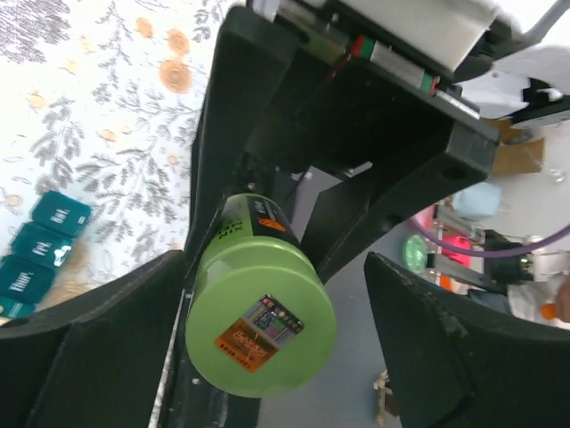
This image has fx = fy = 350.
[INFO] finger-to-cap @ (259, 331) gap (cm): 4.2
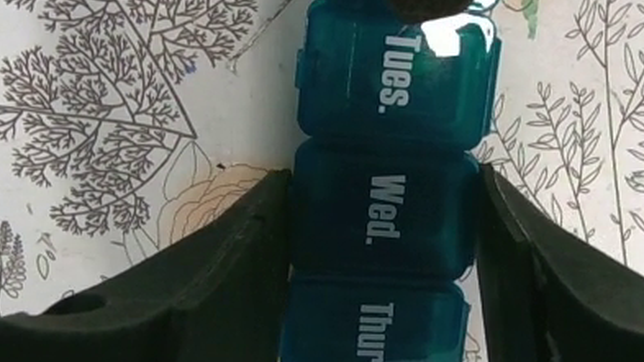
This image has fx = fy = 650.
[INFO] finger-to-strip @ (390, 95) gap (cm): 2.9
